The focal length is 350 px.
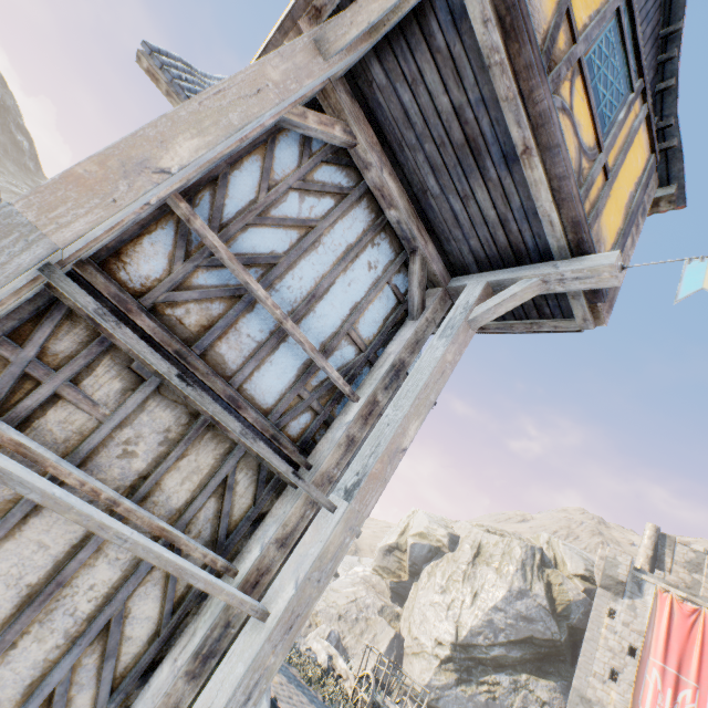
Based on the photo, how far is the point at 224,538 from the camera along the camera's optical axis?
318 centimetres

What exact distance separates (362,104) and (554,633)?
35.5m

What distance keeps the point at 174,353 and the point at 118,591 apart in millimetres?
1874

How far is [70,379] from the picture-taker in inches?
98.4

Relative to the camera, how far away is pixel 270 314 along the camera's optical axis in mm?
3441

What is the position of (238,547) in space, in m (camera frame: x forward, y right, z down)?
(3.30, -1.08, 1.80)

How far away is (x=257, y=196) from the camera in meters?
3.32

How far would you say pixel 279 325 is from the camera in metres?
3.50

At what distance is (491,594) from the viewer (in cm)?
2827

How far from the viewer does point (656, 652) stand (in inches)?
882

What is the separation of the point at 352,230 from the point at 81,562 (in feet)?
12.5

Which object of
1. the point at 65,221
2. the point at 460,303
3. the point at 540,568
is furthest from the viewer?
the point at 540,568

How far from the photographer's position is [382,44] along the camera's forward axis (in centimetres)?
307

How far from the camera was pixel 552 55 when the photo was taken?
2891mm

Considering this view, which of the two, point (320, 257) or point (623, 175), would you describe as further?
point (623, 175)

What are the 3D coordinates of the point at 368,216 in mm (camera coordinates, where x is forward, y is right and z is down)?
(4191, 177, -1631)

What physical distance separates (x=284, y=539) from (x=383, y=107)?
4.19m

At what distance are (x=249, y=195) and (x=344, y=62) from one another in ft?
4.31

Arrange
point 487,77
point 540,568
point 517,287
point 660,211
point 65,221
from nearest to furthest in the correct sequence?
point 65,221 → point 487,77 → point 517,287 → point 660,211 → point 540,568

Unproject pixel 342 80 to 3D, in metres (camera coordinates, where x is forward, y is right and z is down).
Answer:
(3.42, -0.11, -2.65)

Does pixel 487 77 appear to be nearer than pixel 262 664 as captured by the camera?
No

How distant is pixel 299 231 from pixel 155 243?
4.43 feet

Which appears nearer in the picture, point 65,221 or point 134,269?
point 65,221
